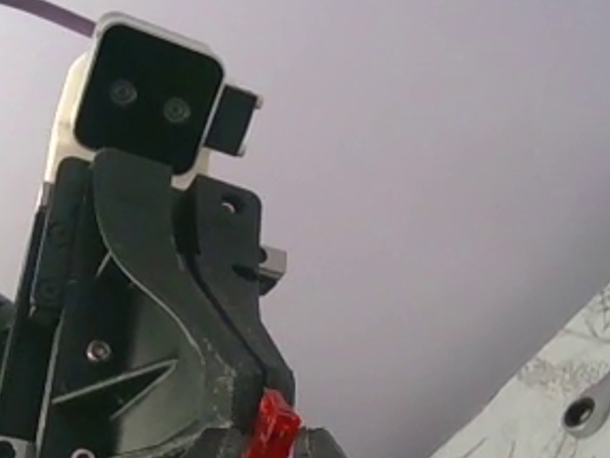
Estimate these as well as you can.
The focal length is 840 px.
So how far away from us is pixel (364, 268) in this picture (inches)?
28.3 inches.
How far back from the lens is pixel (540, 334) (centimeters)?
73.8 centimeters.
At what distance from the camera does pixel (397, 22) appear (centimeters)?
67.1 centimeters.
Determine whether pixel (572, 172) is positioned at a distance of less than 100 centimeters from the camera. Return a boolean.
True
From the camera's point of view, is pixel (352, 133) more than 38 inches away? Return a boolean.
False
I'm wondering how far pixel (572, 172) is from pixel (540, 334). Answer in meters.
0.142 meters.
